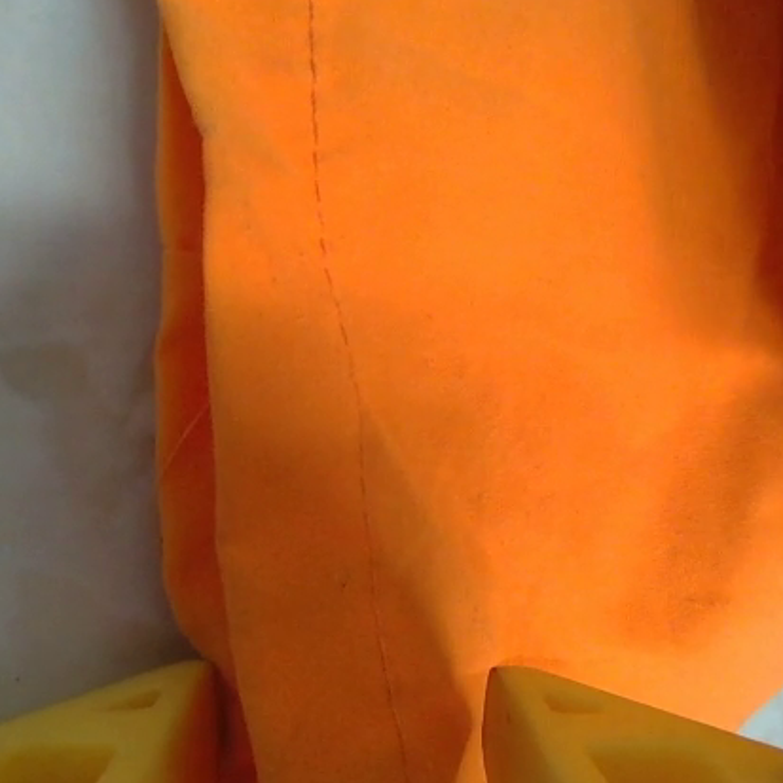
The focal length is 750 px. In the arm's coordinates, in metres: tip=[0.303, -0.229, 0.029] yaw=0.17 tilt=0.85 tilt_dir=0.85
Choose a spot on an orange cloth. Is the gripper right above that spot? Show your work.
Orange cloth: pixel (543, 364)
Going straight down, the gripper lands at: (354, 701)
Gap right in the image ≈ 0.037 m
Gap up in the image ≈ 0.045 m
Image right, in the arm's axes = (cos(yaw), sin(yaw)) = (cos(0.17), sin(0.17)) = (0.986, 0.169)
Image up, in the arm's axes = (-sin(yaw), cos(yaw)) = (-0.169, 0.986)
Move = gap right × image right + gap up × image up = 0.037 × (0.986, 0.169) + 0.045 × (-0.169, 0.986) = (0.029, 0.051) m
Target = tip + move = (0.303, -0.229) + (0.029, 0.051) = (0.332, -0.178) m
Length of the move = √(0.029² + 0.051²) = 0.059 m
Lined up (within 0.02 m)? 0.059 ≥ 0.02, so no
